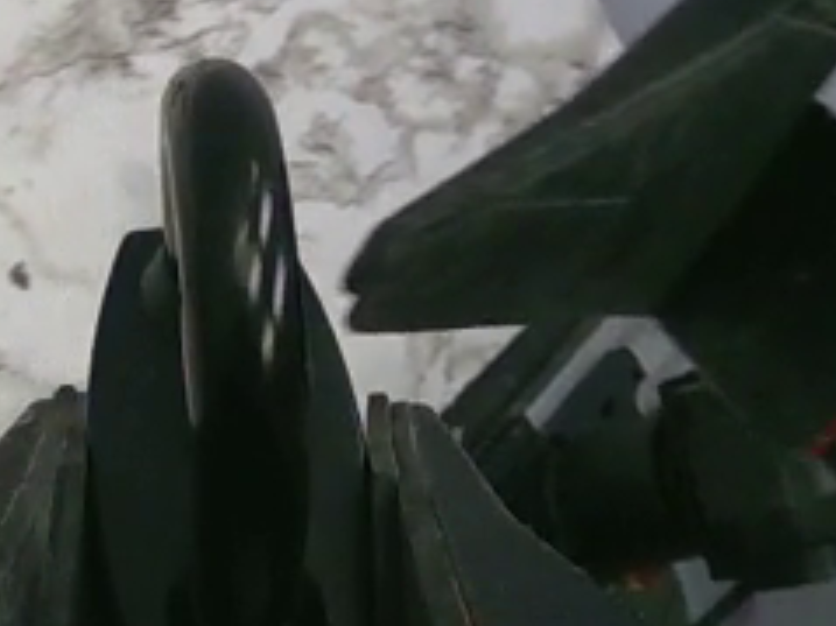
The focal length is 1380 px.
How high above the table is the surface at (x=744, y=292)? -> It's 26 centimetres up.
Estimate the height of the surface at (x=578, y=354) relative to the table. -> Its height is 0 centimetres.
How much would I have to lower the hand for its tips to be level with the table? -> The tips are 26 centimetres up.
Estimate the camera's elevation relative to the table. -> It's 37 centimetres up.
